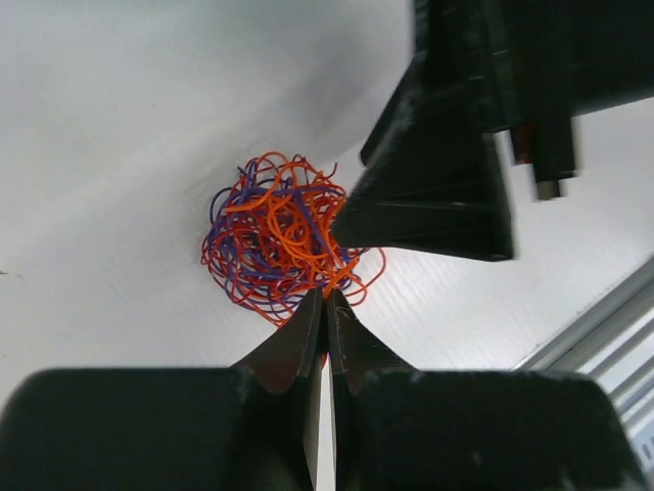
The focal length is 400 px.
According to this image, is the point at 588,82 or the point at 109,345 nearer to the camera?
the point at 588,82

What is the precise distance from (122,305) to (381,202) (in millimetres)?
187

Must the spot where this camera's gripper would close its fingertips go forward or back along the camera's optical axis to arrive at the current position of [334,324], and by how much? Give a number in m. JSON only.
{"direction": "back", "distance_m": 0.044}

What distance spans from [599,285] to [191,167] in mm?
330

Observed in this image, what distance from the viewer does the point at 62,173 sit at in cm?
24.0

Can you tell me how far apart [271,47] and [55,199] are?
0.537 ft

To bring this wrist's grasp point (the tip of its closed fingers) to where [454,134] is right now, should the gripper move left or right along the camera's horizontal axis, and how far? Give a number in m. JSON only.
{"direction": "right", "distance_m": 0.043}

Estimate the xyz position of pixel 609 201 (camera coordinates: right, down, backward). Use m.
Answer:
(0.228, -0.041, -0.322)

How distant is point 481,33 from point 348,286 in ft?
0.66

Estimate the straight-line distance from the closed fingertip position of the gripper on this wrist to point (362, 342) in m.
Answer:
0.06

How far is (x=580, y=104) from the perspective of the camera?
12.8 cm

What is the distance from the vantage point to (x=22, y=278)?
9.47 inches

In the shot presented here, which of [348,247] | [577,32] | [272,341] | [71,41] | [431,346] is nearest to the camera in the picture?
[272,341]

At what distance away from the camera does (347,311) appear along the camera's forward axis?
11.8 centimetres

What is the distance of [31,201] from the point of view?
238mm

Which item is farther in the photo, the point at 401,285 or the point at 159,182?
the point at 401,285

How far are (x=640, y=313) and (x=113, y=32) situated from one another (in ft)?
1.48

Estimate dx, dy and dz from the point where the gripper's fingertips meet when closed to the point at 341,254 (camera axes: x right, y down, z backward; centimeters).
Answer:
(0.9, -1.6, -9.5)

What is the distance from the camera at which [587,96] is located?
127 millimetres

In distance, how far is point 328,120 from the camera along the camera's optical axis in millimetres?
269

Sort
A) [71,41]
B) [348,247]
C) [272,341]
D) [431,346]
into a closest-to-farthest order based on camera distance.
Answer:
1. [272,341]
2. [348,247]
3. [71,41]
4. [431,346]

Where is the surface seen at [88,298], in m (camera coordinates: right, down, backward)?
(-0.151, 0.029, -0.249)

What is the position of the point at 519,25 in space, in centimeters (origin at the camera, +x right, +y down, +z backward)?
(5.4, -6.5, -11.3)

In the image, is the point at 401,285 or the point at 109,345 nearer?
the point at 109,345

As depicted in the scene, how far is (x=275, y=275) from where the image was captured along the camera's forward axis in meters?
0.25

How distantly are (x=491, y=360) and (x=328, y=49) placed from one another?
258 millimetres

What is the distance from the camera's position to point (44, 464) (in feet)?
0.10
